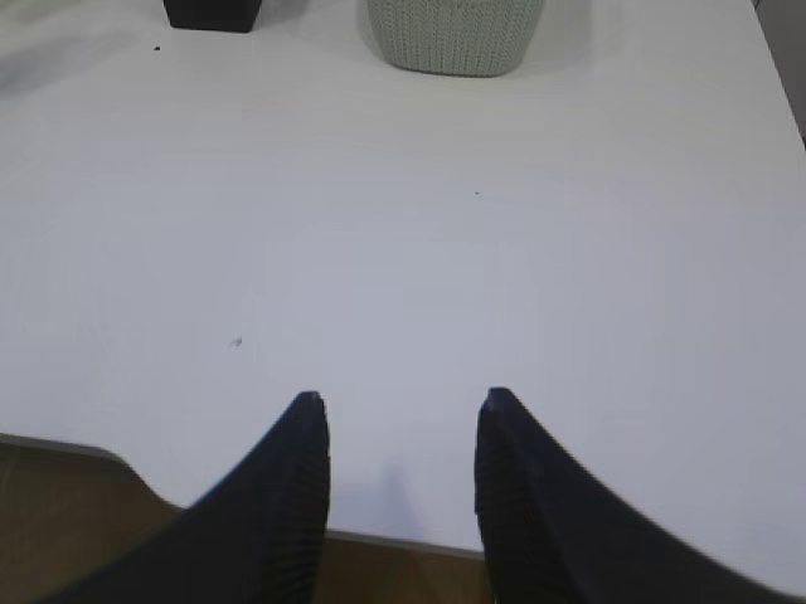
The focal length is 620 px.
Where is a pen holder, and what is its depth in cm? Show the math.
Position in the image: (476, 38)
Edge pixels: (377, 38), (530, 38)
Apparent size = 530 - 377 = 153 px
Real size ~ 12.5 cm
Distance = focal length * real size / apparent size = 620 * 12.5 / 153 = 50.7 cm
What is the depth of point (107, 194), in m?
0.442
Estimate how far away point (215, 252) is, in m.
0.414
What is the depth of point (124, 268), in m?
0.405
